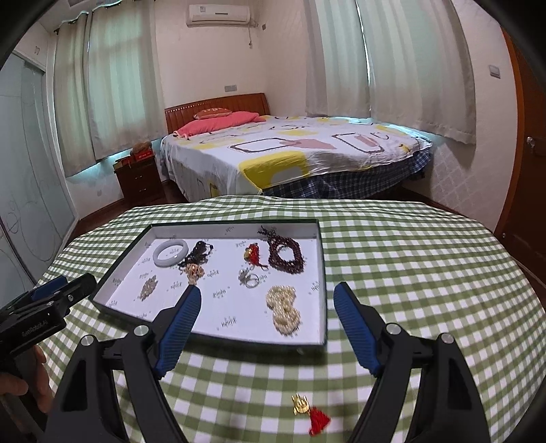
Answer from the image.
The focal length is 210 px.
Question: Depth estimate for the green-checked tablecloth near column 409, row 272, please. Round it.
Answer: 0.25 metres

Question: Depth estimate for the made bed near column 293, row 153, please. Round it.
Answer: 0.59 metres

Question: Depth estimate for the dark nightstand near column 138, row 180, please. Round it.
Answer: 1.81 metres

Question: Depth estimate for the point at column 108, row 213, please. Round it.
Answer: 1.97 metres

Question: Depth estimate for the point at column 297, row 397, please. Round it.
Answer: 0.15 metres

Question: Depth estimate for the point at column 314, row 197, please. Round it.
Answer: 0.64 metres

